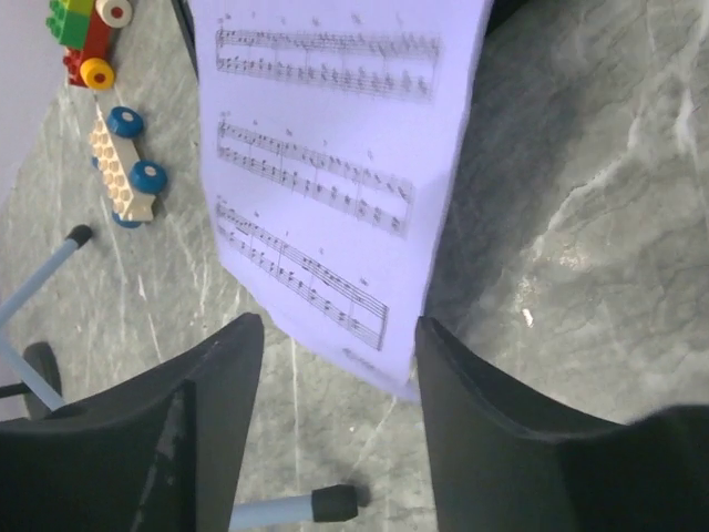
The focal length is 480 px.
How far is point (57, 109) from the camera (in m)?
0.568
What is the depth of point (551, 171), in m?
0.198
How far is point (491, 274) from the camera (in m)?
0.218
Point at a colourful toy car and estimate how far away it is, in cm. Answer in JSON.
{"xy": [133, 176], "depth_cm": 39.1}
